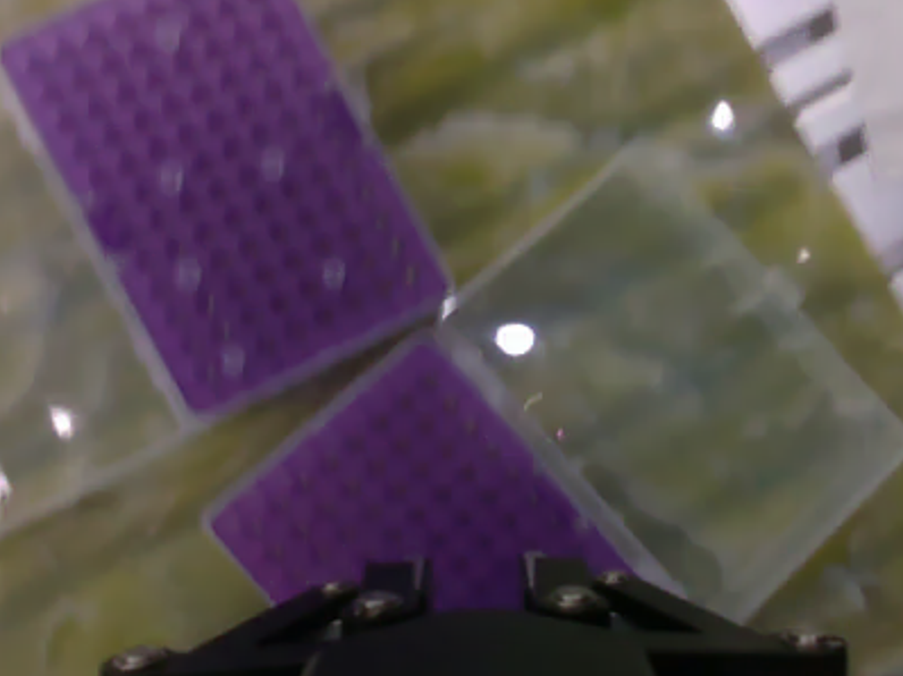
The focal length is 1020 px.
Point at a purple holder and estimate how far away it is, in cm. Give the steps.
Location: (252, 223)
Edges: (98, 245), (349, 106)
Size in pixels = √((349 − 98)² + (245 − 106)²) = 287 px
Physical size ≈ 7.5 cm
Distance = focal length × physical size / size in pixels = 1020 × 7.5 / 287 = 26.7 cm
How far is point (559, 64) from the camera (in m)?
0.322
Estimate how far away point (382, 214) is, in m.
0.275
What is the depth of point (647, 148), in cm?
32.2
